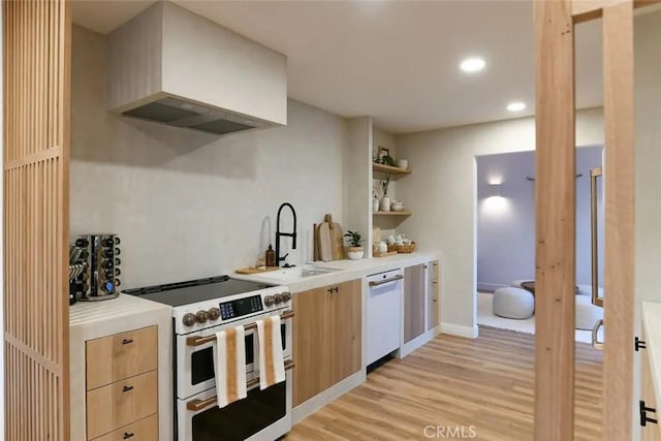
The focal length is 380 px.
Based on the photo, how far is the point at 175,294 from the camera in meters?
2.19

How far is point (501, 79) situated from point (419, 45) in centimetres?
95

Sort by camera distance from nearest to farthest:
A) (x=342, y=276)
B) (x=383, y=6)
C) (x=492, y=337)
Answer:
(x=383, y=6) → (x=342, y=276) → (x=492, y=337)

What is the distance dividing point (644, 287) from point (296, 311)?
1953mm

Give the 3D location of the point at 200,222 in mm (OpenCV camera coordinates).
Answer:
(-907, 14, 2672)

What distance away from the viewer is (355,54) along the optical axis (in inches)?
97.3

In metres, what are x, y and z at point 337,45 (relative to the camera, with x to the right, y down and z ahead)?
(0.04, -1.07, 2.35)

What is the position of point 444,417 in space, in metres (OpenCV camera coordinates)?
(0.79, 1.37, 2.66)

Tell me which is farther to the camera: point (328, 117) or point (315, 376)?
point (328, 117)

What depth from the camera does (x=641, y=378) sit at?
1.79m

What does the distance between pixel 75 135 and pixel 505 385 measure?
11.6 ft

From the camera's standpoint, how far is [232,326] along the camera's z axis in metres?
2.06

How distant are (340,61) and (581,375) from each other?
335 centimetres

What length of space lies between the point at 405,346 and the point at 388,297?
2.11 ft

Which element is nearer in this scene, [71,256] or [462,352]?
[71,256]

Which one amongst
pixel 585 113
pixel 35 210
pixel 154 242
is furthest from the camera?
pixel 585 113

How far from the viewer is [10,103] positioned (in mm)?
1796

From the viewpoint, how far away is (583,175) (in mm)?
6020

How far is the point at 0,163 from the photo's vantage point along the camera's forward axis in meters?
1.85

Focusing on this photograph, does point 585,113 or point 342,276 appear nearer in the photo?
point 342,276

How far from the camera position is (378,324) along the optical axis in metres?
3.46

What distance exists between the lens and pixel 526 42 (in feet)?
7.54

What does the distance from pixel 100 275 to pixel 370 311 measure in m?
2.12
